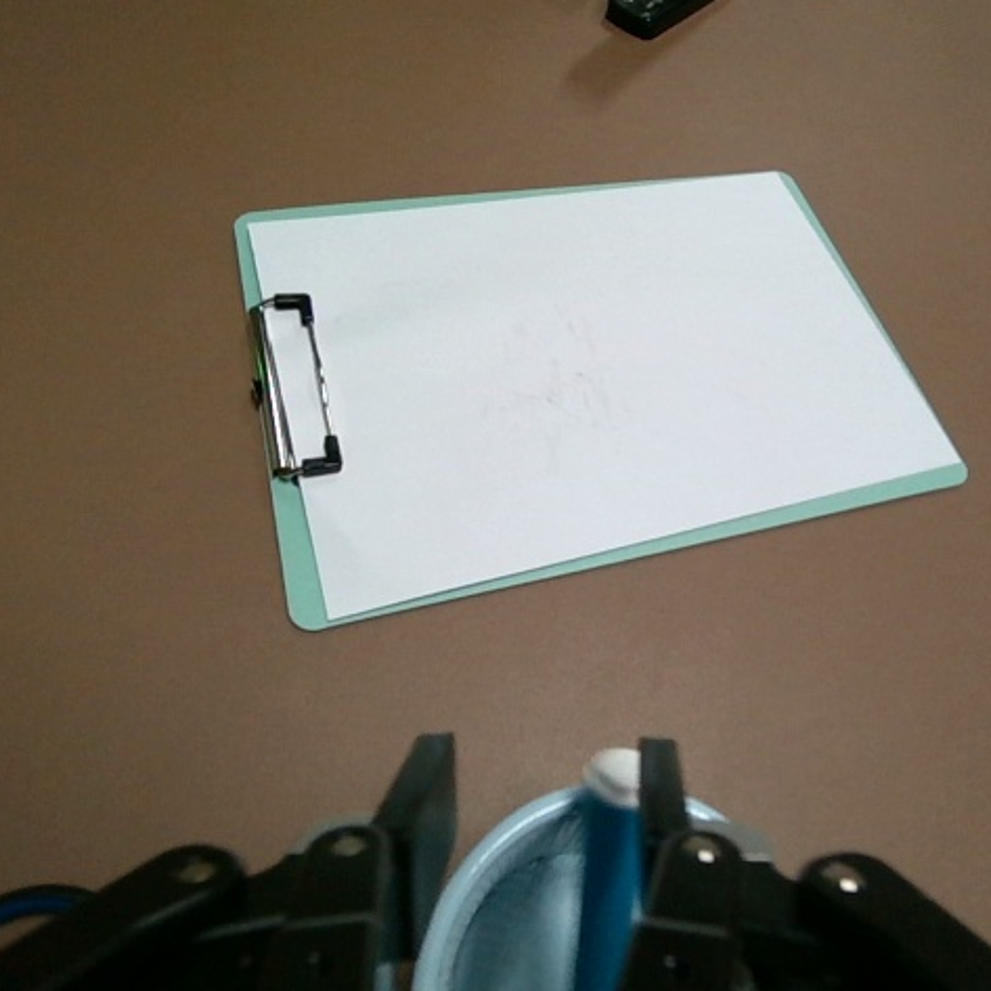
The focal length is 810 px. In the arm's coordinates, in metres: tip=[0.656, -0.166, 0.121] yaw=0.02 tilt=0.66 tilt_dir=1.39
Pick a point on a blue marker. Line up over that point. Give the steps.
Blue marker: pixel (614, 866)
Where the gripper would land: (539, 809)
Gap right in the picture ≈ 0.016 m
Gap up in the picture ≈ -0.012 m
Picture right, in the arm's axes = (cos(yaw), sin(yaw)) = (cos(0.02), sin(0.02)) = (1.000, 0.020)
Picture up, in the arm's axes = (-sin(yaw), cos(yaw)) = (-0.020, 1.000)
Move = gap right × picture right + gap up × picture up = 0.016 × (1.000, 0.020) + (-0.012) × (-0.020, 1.000) = (0.016, -0.012) m
Target = tip + move = (0.656, -0.166) + (0.016, -0.012) = (0.672, -0.178) m
Distance to move = √(0.016² + (-0.012)²) = 0.02000 m
Lined up already (within 0.02 m)? 0.02000 ≥ 0.02, so no
